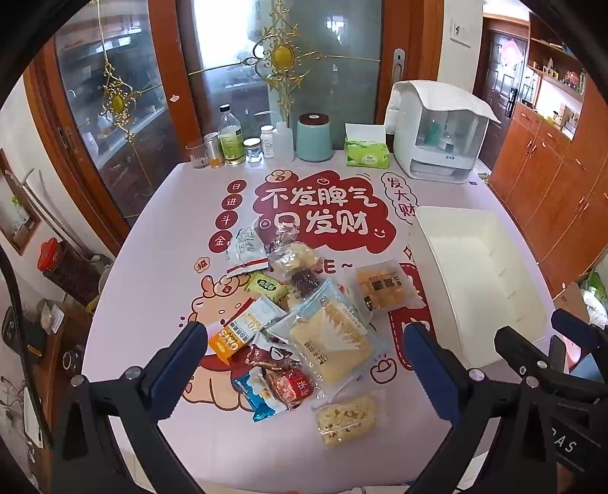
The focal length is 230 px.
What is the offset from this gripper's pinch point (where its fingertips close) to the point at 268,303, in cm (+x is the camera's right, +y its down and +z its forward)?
(-5.4, 3.7, 22.8)

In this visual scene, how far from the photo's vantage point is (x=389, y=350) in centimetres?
33.2

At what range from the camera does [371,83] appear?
0.553 meters

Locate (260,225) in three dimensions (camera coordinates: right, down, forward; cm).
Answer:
(-9.3, -7.1, 50.6)

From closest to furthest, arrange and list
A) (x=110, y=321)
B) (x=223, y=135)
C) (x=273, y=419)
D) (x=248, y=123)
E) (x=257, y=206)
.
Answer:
(x=273, y=419)
(x=110, y=321)
(x=257, y=206)
(x=223, y=135)
(x=248, y=123)

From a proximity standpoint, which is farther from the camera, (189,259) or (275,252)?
(189,259)

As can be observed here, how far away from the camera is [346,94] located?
0.590 metres

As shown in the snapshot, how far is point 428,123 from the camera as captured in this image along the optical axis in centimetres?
46.7

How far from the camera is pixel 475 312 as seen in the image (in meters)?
0.354

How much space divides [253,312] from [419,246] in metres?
0.316

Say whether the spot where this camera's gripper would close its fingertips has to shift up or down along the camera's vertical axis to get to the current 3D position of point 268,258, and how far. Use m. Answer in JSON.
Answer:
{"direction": "up", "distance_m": 0.034}

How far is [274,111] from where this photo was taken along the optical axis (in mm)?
634

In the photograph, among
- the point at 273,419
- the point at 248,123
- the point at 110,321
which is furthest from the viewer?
the point at 248,123

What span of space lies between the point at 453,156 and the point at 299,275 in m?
0.543

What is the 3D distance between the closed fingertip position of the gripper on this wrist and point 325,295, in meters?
0.232

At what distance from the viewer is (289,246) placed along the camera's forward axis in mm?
417

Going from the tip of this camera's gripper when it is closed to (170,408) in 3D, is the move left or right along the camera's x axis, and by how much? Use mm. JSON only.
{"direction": "left", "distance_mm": 49}

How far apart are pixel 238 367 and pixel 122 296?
1.056 feet

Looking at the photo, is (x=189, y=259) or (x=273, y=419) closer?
(x=273, y=419)

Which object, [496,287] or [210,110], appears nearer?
[496,287]

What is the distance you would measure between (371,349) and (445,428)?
0.637ft

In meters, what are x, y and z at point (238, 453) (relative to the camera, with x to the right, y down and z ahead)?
(-0.093, 0.282, 0.240)

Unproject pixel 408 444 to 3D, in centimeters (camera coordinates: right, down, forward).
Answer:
(15.6, 27.5, 23.6)

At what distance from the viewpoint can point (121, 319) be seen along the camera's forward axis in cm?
36.6

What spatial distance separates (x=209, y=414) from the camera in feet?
0.903

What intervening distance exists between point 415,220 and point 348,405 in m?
0.338

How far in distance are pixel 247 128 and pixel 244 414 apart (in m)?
0.775
